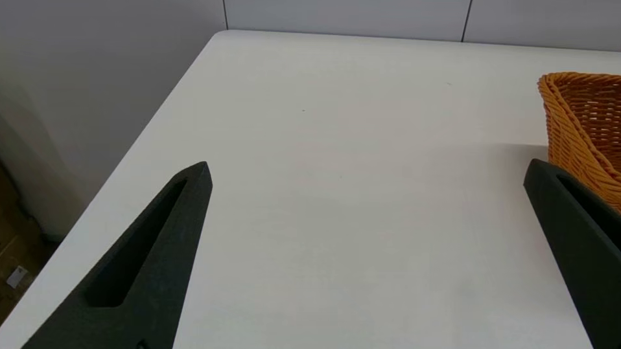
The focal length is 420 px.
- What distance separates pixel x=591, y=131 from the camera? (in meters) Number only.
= 0.459
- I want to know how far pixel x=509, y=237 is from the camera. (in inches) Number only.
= 14.4
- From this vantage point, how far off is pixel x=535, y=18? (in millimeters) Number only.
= 653
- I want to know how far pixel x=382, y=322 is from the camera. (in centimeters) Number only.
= 30.3
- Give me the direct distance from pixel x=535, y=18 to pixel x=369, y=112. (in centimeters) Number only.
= 36.1
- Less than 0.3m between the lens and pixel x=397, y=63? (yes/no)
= no
